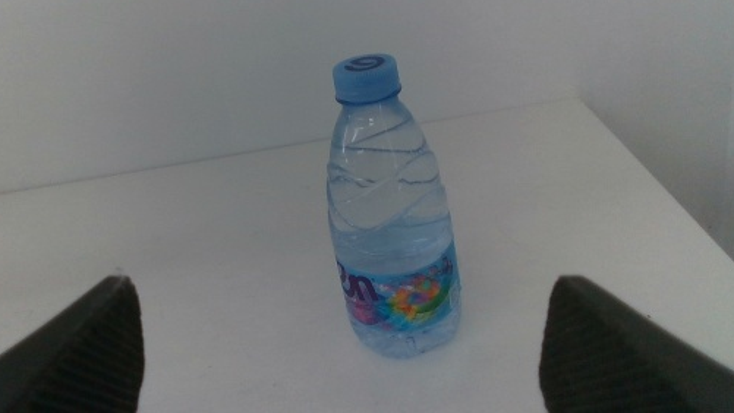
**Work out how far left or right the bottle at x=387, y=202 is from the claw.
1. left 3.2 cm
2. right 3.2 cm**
2. right 3.2 cm

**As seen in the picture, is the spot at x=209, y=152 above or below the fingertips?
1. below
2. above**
2. above

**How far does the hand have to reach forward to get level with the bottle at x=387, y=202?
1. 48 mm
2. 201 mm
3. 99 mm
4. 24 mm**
2. 201 mm

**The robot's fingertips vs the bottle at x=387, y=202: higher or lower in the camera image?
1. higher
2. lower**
2. lower

